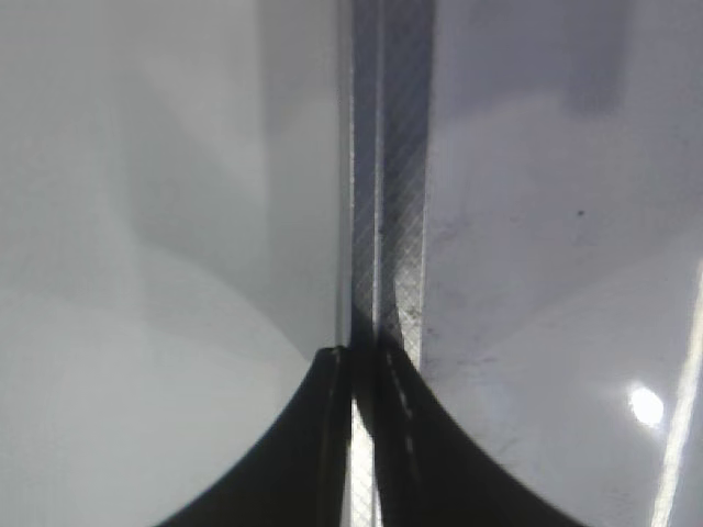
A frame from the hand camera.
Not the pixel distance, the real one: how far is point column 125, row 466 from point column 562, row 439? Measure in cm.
9.5
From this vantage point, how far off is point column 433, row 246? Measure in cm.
10.2
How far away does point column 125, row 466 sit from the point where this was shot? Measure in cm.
11.6
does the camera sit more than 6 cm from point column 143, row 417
yes
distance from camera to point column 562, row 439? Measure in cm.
12.0
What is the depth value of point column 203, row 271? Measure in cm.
10.3
